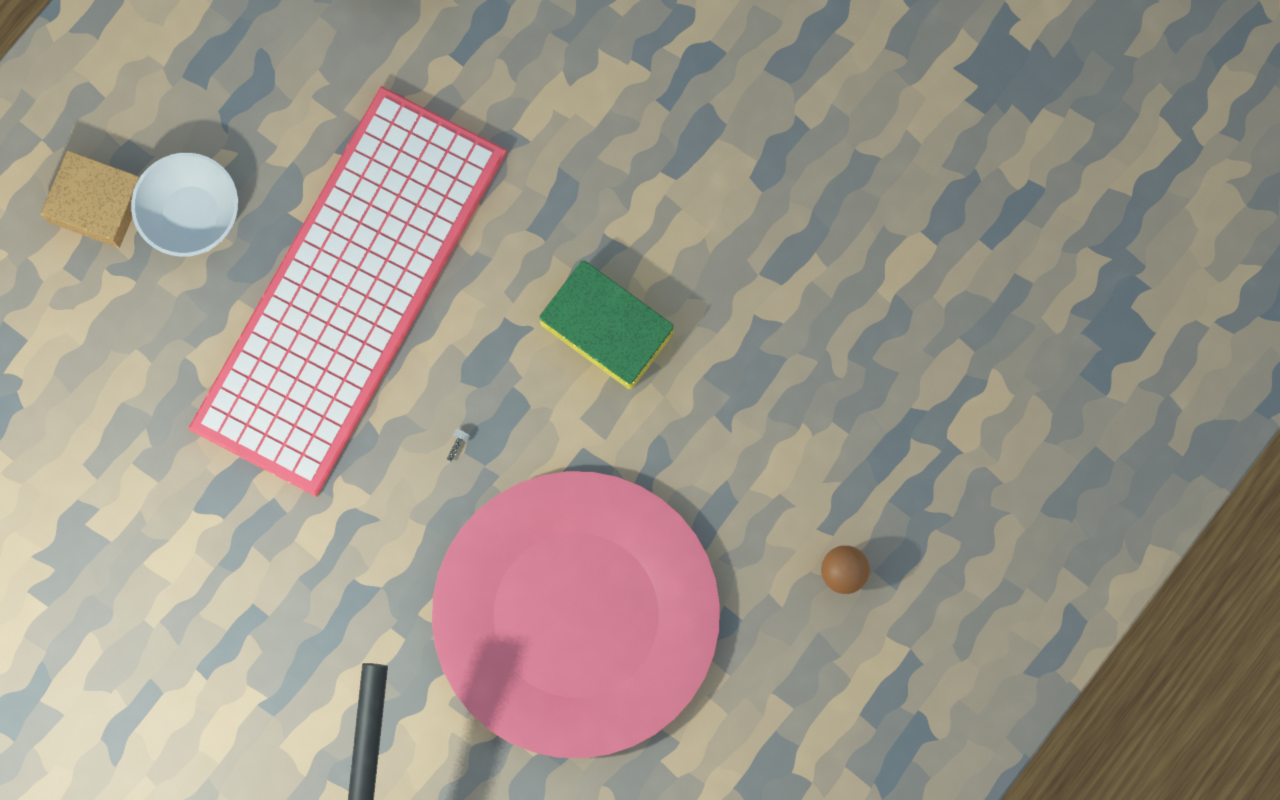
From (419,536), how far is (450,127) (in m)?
0.373

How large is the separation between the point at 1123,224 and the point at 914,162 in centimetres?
19.7

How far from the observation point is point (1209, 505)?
255.5 centimetres

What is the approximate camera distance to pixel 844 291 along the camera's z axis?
259.3cm

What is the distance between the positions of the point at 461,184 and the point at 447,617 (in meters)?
0.392

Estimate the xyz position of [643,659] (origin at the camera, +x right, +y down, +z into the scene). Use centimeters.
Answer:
(0.3, 22.8, 253.0)

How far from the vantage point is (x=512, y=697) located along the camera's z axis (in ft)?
8.263

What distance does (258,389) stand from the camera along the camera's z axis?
256.3cm

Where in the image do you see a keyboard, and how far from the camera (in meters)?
[348,291], 2.579 meters

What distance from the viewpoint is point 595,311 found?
256.0 cm

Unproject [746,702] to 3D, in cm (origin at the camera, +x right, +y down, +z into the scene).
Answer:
(9.4, 26.6, 252.6)

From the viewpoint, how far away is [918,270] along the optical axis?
2.596 metres

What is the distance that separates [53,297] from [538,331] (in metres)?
0.440

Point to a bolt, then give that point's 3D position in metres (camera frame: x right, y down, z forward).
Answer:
(457, 443), at (-0.163, 0.039, 2.561)

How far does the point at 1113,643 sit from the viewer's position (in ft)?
8.311

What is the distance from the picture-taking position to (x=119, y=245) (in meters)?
2.601
